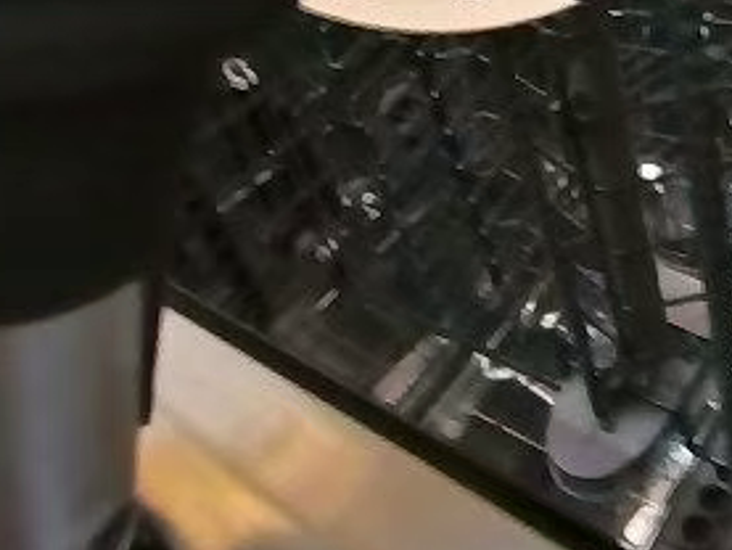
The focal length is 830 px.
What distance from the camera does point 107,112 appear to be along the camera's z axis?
6.3cm

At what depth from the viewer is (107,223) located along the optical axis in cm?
7.1

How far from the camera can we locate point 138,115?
0.212 ft

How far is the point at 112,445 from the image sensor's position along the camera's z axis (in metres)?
0.088

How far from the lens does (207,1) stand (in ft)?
0.198

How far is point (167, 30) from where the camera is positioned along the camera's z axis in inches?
2.36

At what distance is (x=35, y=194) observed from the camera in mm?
66
